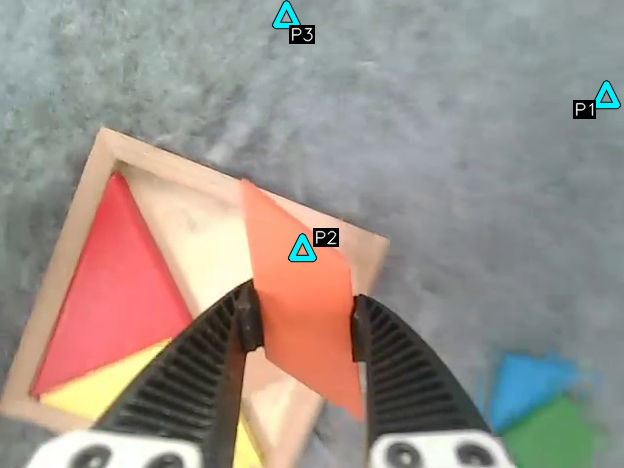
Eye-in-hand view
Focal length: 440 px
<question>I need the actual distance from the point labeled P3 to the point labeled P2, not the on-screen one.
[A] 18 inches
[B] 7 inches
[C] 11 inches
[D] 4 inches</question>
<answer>D</answer>
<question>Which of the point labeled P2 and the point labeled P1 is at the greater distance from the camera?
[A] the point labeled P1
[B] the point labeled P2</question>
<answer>A</answer>
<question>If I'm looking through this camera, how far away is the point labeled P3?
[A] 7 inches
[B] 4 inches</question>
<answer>A</answer>
